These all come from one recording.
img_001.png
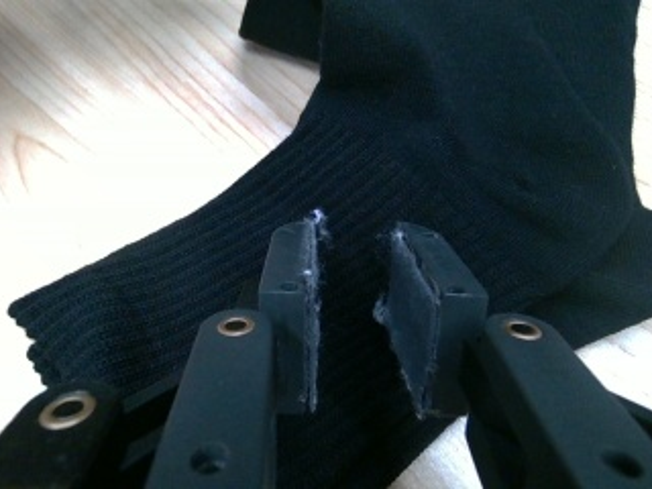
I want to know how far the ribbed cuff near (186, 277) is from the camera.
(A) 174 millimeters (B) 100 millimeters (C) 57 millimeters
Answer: B
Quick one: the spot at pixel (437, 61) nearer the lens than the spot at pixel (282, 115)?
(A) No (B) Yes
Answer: B
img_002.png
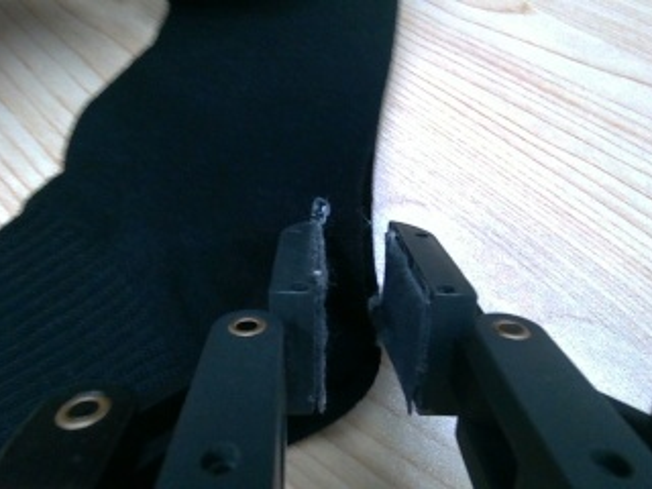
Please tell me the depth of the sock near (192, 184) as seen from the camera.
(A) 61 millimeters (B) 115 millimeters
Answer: B
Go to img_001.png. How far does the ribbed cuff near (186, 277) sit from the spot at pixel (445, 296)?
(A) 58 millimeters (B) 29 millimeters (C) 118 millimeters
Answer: A
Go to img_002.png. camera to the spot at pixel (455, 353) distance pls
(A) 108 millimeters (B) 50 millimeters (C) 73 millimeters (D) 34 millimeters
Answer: C
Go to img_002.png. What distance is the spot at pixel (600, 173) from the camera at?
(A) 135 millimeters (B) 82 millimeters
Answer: A
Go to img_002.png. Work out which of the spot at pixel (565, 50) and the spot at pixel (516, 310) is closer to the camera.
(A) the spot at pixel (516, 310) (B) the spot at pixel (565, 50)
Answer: A
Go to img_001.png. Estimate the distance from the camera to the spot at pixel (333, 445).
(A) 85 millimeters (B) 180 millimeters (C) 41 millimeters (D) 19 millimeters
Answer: A
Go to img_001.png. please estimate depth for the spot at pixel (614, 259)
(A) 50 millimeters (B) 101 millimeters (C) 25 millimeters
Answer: B
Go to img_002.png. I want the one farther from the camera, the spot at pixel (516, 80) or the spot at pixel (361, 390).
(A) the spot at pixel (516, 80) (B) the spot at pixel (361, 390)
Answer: A
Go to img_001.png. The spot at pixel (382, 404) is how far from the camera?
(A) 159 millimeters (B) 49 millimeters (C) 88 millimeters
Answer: C
